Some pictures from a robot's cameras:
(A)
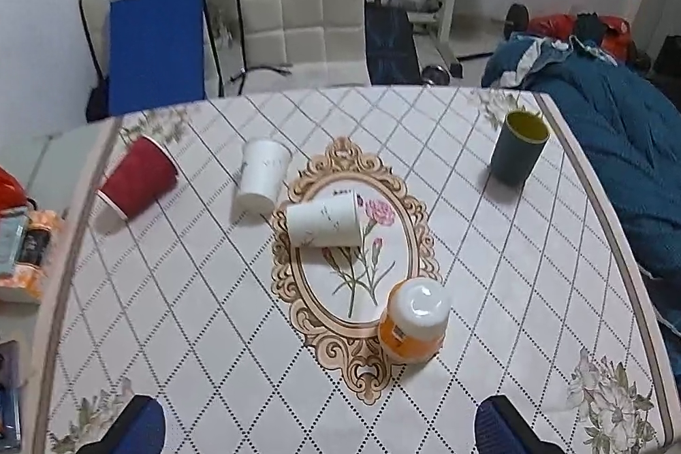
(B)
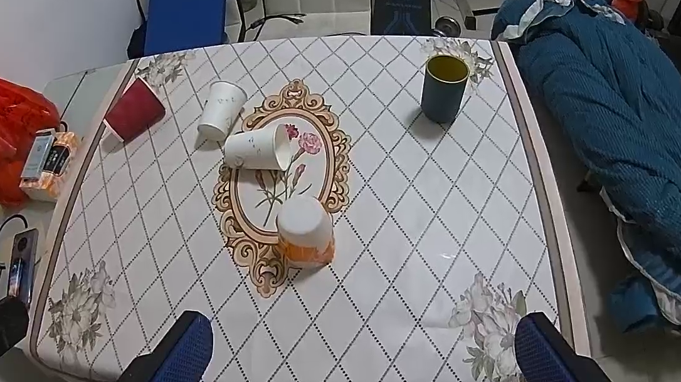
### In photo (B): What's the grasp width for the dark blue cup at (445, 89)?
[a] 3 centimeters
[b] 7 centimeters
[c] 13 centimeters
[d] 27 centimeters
b

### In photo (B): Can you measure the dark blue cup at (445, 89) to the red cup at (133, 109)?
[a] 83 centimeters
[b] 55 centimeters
b

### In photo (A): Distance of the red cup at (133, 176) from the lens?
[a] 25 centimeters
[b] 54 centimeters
b

